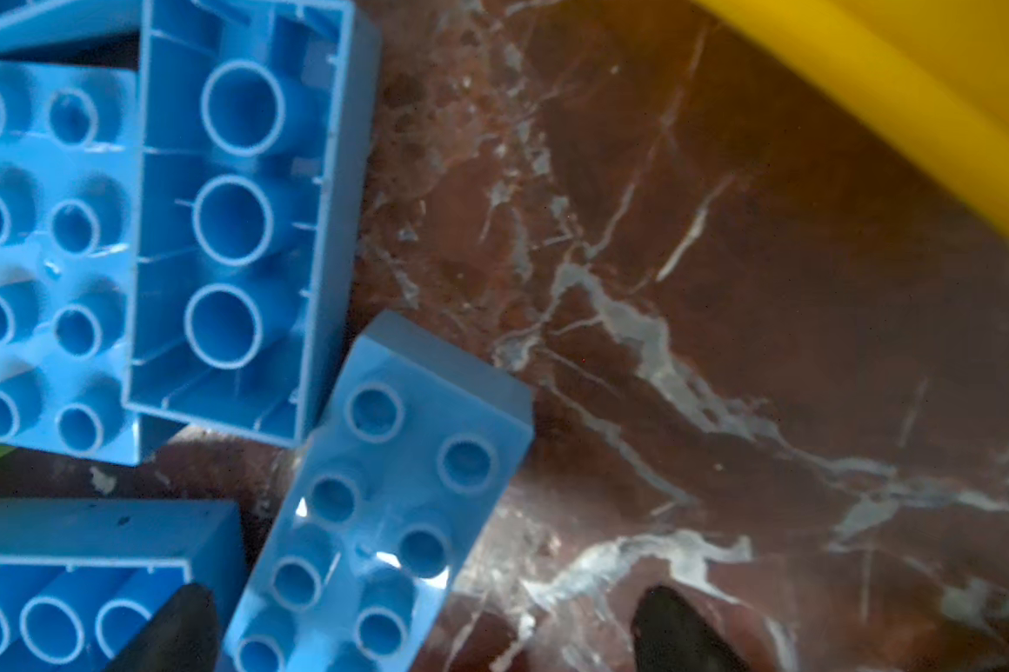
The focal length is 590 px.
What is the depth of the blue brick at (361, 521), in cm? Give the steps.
Physical span ≈ 3.0 cm
Edges: (293, 485), (457, 573)
Apparent span = √((457 - 293)² + (573 - 485)²) = 186 px
Depth = focal length × physical span / apparent span = 590 × 3.0 / 186 = 9.5 cm
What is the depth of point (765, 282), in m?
0.101
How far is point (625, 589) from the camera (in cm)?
11.4
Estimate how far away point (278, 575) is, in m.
0.100
